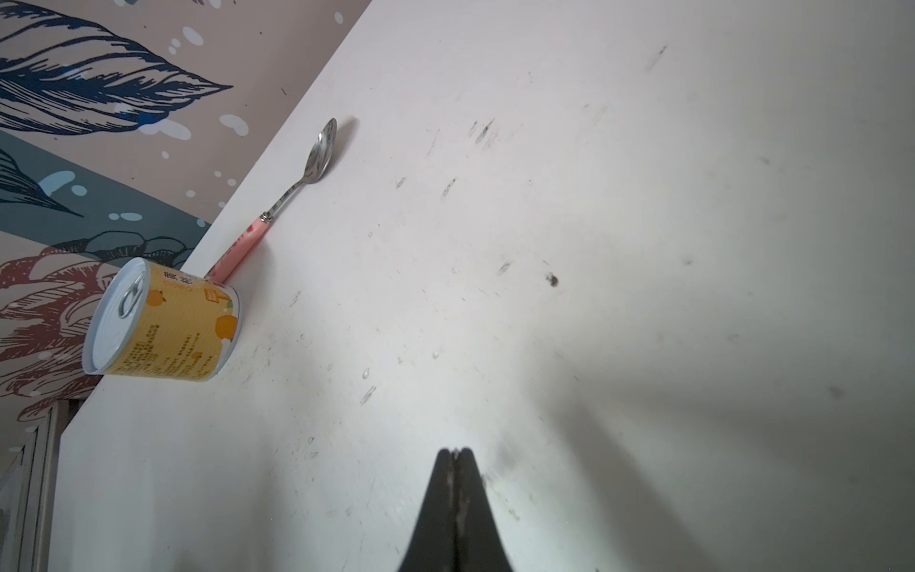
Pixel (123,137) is 0.076 m above the work surface.
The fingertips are 0.043 m off the work surface.
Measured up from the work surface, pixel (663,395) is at 0.000 m.
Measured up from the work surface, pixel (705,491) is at 0.000 m.
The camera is 0.138 m above the work surface.
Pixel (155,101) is 0.072 m above the work surface.
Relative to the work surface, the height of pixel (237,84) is 0.030 m.
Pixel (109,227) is 0.049 m above the work surface.
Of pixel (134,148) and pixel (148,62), pixel (134,148) is lower.
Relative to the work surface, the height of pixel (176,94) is 0.063 m.
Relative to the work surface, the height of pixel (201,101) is 0.045 m.
